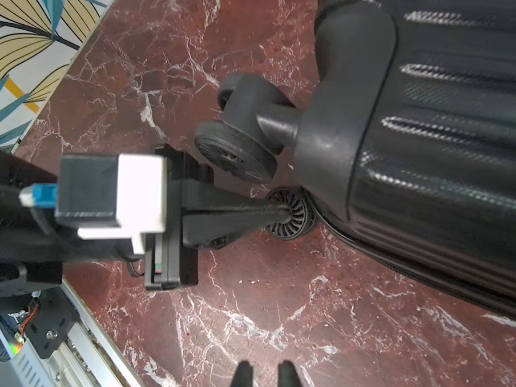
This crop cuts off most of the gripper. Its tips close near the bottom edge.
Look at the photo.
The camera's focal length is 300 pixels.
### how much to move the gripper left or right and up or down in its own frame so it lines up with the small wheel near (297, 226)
Right 1.4 in, down 3.0 in.

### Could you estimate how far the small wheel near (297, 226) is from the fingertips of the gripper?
9.2 in.

